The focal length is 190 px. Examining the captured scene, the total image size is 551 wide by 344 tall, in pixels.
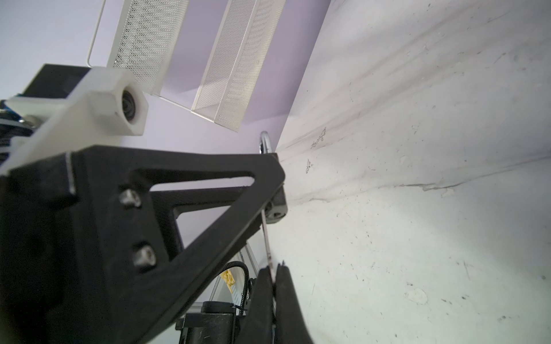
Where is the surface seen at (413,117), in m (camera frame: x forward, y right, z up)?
(0.230, 0.168, 0.055)

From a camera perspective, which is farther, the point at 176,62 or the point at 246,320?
the point at 176,62

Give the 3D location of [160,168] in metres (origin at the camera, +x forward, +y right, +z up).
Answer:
(0.078, -0.045, -0.001)

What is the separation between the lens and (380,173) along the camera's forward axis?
246mm

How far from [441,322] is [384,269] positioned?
55mm

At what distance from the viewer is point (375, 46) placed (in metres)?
0.319

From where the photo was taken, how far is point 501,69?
0.568ft

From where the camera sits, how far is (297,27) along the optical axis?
536mm

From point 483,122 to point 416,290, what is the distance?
0.509 ft

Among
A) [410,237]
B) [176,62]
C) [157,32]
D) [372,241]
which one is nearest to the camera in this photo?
[410,237]

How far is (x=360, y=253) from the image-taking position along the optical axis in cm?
23.7

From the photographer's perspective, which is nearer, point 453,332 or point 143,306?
point 143,306

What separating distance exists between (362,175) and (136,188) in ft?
0.861

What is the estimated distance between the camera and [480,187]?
0.534 ft

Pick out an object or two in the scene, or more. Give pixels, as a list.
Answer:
- mesh shelves (236, 59)
- key (267, 244)

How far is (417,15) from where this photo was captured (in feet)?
0.872

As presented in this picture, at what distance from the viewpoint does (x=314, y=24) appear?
54.9 cm

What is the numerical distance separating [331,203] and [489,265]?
0.173m
